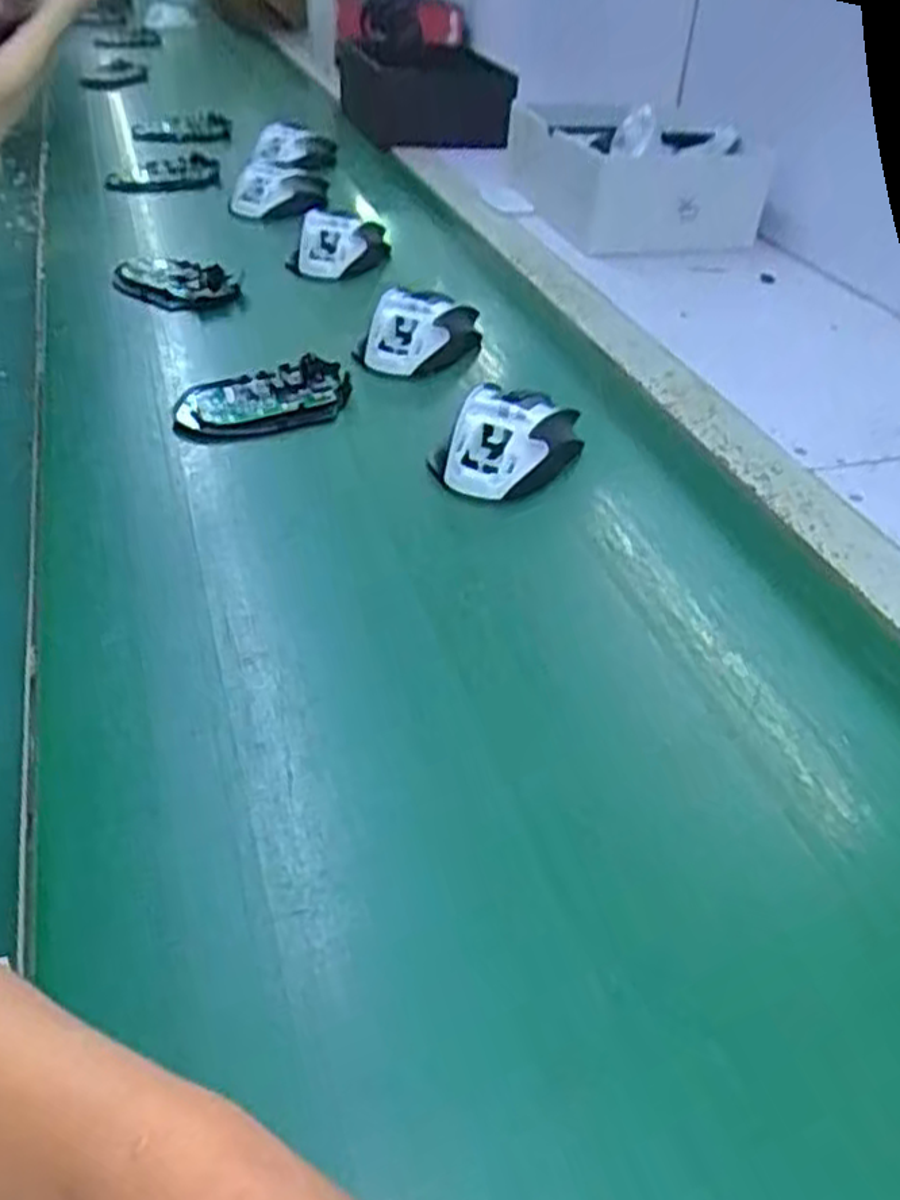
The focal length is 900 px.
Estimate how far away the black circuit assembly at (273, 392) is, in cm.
58.7
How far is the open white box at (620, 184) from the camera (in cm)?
95.4
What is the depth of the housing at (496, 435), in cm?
54.5
